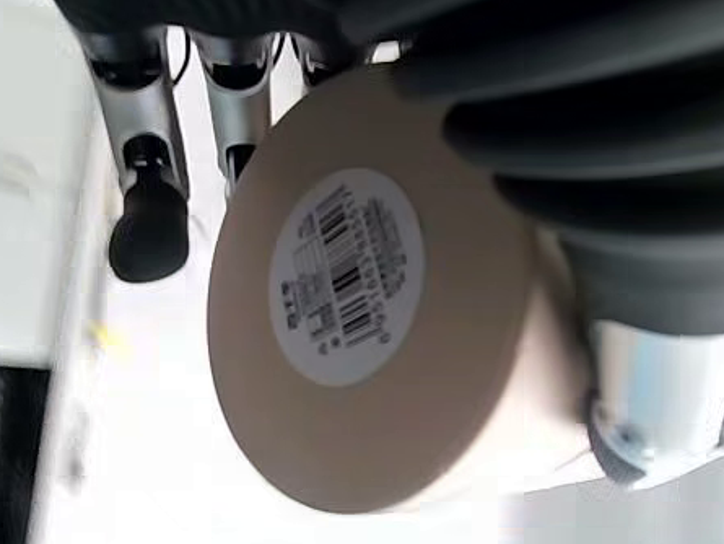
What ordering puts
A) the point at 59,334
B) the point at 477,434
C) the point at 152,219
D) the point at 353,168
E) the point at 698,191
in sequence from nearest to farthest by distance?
the point at 698,191
the point at 477,434
the point at 353,168
the point at 152,219
the point at 59,334

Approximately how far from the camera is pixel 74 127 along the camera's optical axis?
1168mm

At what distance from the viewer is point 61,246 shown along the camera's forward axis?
1.128 metres

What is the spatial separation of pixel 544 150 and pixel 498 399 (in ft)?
0.112

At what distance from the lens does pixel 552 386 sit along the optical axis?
0.076 meters

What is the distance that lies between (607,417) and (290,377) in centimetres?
5.6

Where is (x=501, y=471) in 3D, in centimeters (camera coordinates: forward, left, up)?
(8.2, -2.2, -3.3)

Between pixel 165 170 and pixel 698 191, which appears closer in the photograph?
pixel 698 191

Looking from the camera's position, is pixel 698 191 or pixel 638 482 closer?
pixel 698 191

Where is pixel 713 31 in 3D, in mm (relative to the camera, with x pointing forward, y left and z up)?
(43, -28, 19)

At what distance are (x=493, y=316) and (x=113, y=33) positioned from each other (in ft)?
0.259

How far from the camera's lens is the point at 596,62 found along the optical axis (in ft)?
0.155

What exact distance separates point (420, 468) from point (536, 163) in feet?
0.156

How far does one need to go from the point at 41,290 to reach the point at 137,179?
120.0 cm

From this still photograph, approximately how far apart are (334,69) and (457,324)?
2.59 inches

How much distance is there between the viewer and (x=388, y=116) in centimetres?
9.2

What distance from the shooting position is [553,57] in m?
0.049

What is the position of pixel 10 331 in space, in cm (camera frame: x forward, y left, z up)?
(106.8, 80.2, -13.5)

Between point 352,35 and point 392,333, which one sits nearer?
point 352,35

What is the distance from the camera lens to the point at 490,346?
0.073 meters

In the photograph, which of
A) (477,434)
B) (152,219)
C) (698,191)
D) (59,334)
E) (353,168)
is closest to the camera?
(698,191)

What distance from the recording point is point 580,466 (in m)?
0.098

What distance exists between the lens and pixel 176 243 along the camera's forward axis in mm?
120
